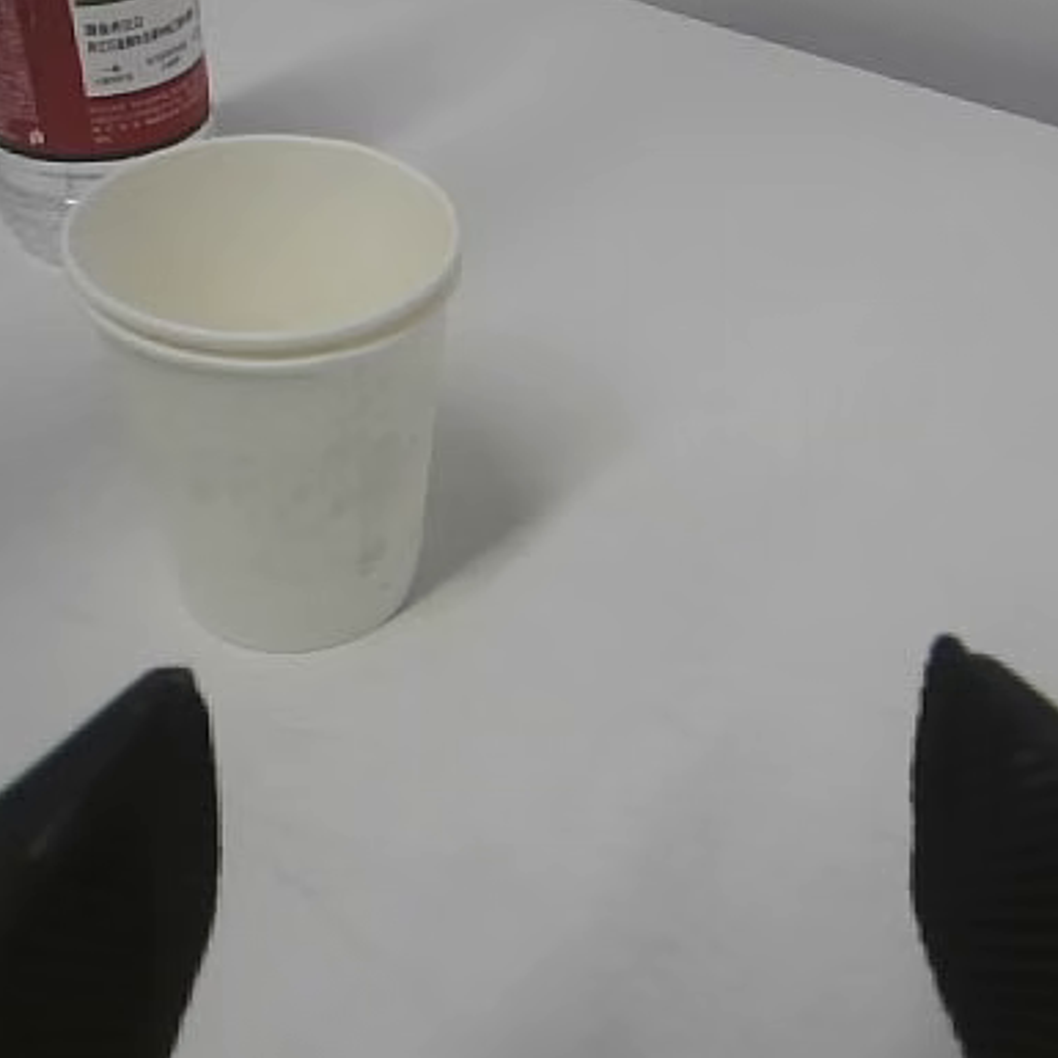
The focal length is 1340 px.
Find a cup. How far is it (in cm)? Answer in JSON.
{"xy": [265, 281], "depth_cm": 28.6}
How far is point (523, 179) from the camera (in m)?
0.462
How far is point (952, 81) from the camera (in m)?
0.576
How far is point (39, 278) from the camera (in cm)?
39.7
